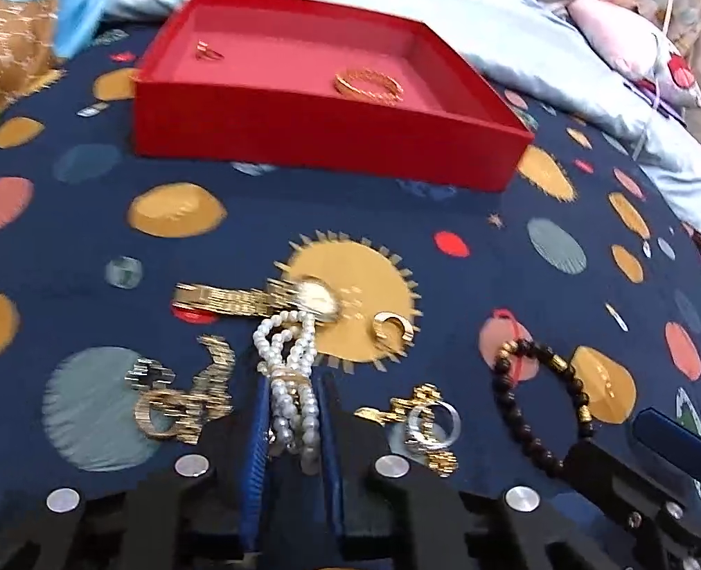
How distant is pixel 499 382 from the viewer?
17.9 centimetres

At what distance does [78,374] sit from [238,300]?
72 millimetres

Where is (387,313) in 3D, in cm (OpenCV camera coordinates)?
(1.6, 1.2, 18.6)

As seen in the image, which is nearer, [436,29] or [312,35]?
[312,35]

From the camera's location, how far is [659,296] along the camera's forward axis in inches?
10.58

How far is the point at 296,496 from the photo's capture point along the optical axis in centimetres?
12.9

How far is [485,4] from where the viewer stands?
79.9 cm

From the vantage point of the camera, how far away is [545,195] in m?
0.303

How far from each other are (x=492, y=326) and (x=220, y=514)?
0.548 ft

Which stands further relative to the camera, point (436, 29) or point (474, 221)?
point (436, 29)

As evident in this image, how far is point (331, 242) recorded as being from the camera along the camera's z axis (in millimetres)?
207

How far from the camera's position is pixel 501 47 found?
48.5cm

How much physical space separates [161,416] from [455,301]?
14.2 centimetres

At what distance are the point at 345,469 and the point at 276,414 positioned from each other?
0.042m

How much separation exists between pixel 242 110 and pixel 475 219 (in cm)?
15.0

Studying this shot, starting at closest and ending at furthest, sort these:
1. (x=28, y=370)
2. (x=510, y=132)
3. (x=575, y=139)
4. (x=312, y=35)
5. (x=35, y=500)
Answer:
(x=35, y=500) → (x=28, y=370) → (x=510, y=132) → (x=312, y=35) → (x=575, y=139)

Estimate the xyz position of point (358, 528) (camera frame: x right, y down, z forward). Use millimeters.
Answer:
(3, 41, 65)

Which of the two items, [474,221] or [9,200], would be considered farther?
[474,221]

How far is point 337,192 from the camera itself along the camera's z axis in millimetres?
233

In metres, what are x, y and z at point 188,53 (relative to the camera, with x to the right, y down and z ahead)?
(-0.137, -0.204, 0.314)

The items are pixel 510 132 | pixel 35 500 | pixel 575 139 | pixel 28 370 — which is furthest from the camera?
pixel 575 139

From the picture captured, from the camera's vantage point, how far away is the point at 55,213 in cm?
17.2

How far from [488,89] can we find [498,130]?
3.05 inches
